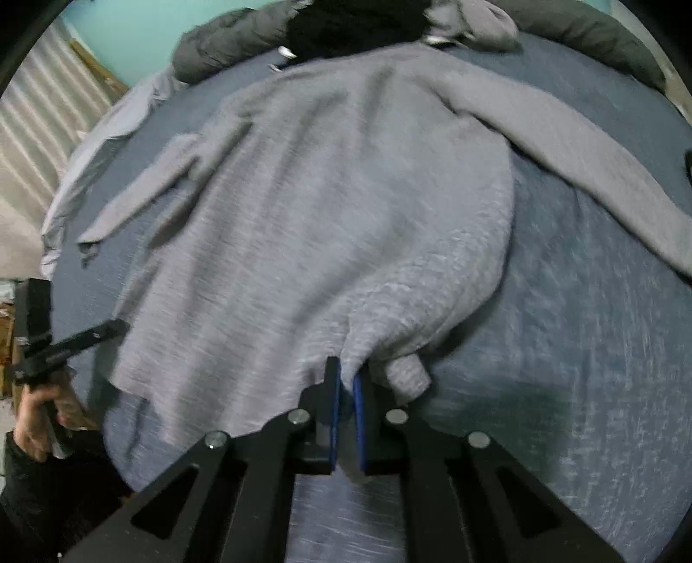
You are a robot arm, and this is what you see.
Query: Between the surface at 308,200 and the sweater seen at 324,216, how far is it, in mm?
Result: The distance is about 25 mm.
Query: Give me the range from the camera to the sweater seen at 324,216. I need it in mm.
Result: The sweater seen at 324,216 sits about 197 mm away.
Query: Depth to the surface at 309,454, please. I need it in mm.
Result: 67 mm.
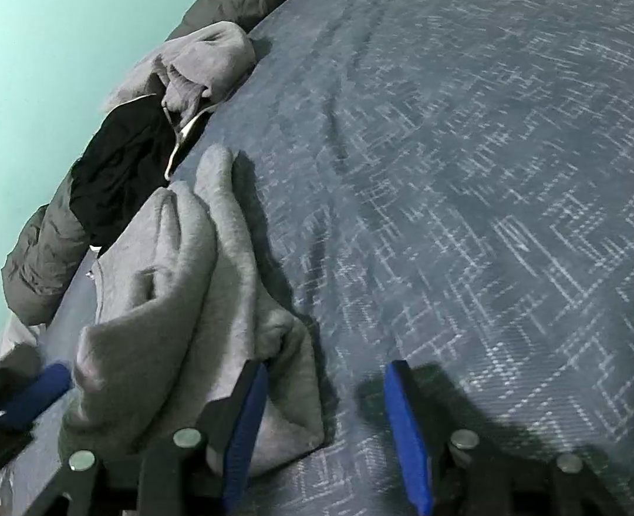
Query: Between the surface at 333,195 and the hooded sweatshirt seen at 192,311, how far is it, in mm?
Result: The distance is about 111 mm.
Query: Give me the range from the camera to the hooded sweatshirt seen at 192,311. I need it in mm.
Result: The hooded sweatshirt seen at 192,311 sits about 197 mm away.
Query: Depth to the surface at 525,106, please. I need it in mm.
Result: 149 mm.
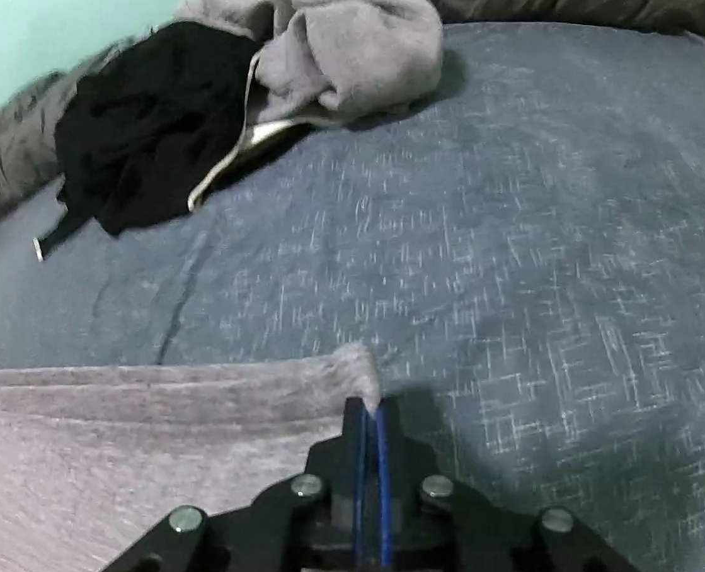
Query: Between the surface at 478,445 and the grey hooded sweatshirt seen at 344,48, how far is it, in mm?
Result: The distance is about 323 mm.
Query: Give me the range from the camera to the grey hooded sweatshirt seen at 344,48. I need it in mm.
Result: The grey hooded sweatshirt seen at 344,48 sits about 300 mm away.
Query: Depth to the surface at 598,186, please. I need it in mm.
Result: 223 mm.
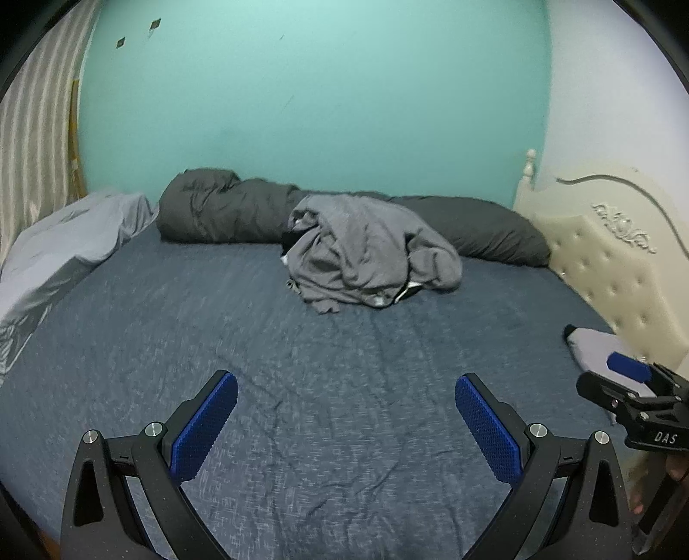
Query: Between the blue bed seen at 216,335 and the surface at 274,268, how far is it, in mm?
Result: The distance is about 324 mm.
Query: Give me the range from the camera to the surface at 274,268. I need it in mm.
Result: The surface at 274,268 sits about 805 mm away.
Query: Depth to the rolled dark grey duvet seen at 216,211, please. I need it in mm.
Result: 844 mm.
